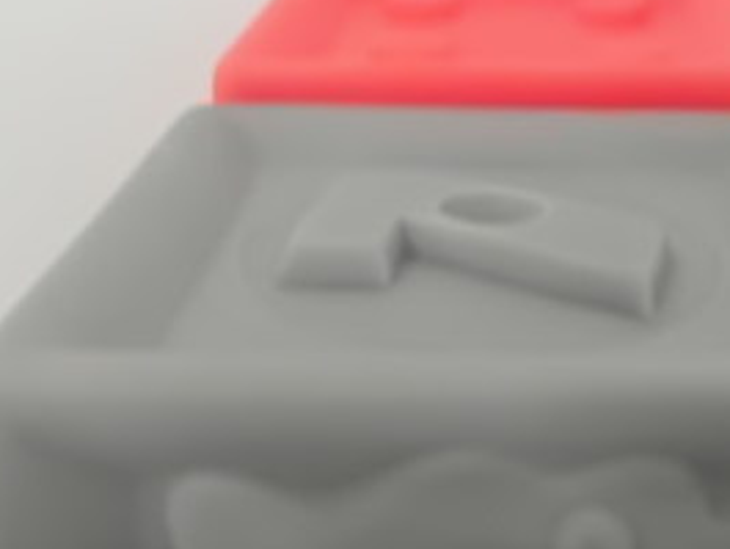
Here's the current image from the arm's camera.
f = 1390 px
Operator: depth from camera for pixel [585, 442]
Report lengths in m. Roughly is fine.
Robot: Around 0.07 m
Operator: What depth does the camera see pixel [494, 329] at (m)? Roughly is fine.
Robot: Around 0.08 m
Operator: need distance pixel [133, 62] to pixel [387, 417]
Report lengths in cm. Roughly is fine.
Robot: Around 11 cm
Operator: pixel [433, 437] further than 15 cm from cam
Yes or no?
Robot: No
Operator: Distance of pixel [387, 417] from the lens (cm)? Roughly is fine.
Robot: Around 7 cm
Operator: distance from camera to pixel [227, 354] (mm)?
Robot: Around 78 mm
